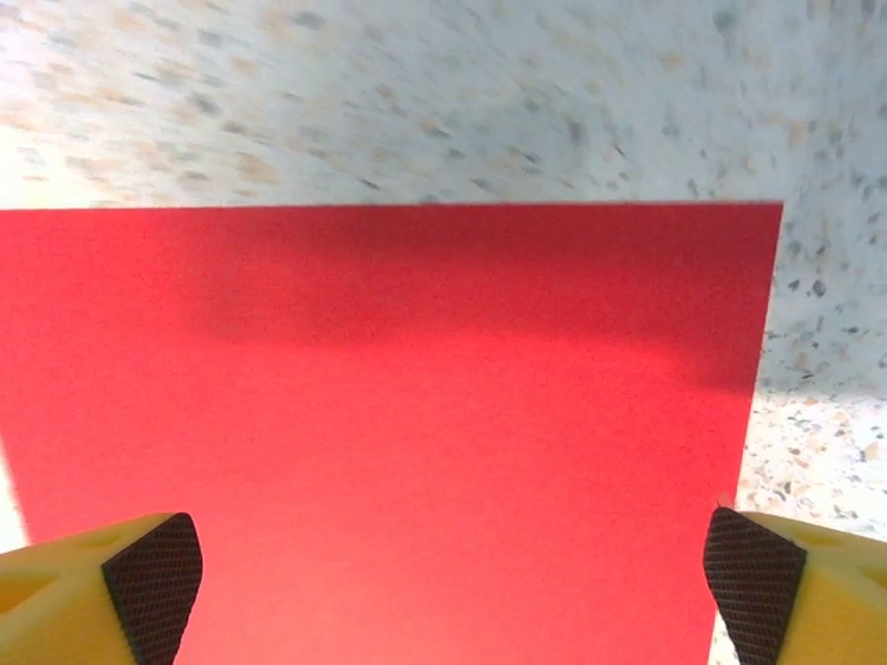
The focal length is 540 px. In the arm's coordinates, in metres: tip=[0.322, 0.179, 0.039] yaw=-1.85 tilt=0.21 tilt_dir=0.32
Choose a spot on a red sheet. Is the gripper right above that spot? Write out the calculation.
Red sheet: pixel (445, 432)
Spot straight below the gripper: (471, 440)
Error right in the picture ≈ -0.007 m
Error up in the picture ≈ 0.001 m
Picture right, in the arm's axes = (cos(yaw), sin(yaw)) = (cos(-1.85), sin(-1.85)) = (-0.276, -0.961)
Picture up, in the arm's axes = (-sin(yaw), cos(yaw)) = (0.961, -0.276)
Move = error right × picture right + error up × picture up = -0.007 × (-0.276, -0.961) + 0.001 × (0.961, -0.276) = (0.003, 0.006) m
Target = tip + move = (0.322, 0.179) + (0.003, 0.006) = (0.325, 0.185) m
Length of the move = √(0.003² + 0.006²) = 0.007 m
Lined up (within 0.02 m)? 0.007 < 0.02, so yes
